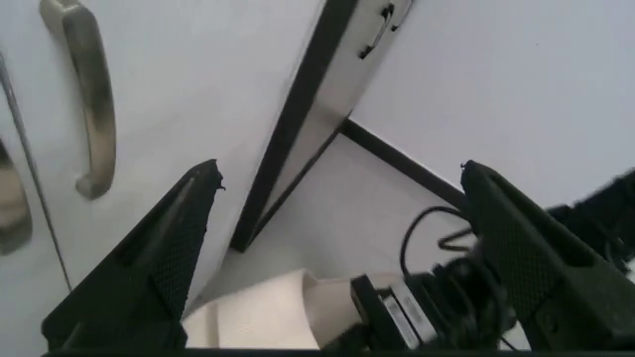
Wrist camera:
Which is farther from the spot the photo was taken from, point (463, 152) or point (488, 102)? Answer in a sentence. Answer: Point (463, 152), it's more distant.
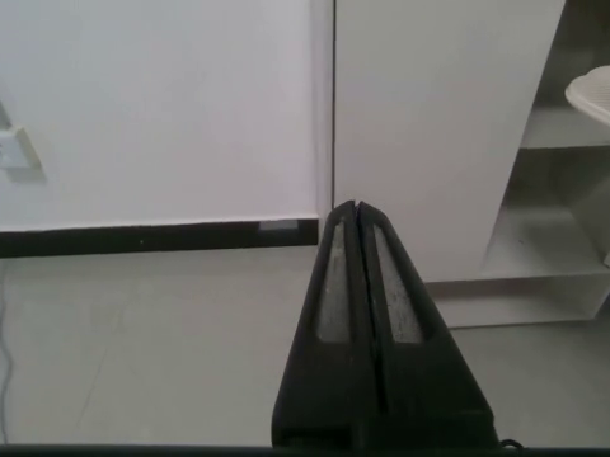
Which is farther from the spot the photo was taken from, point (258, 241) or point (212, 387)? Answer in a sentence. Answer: Point (258, 241), it's more distant.
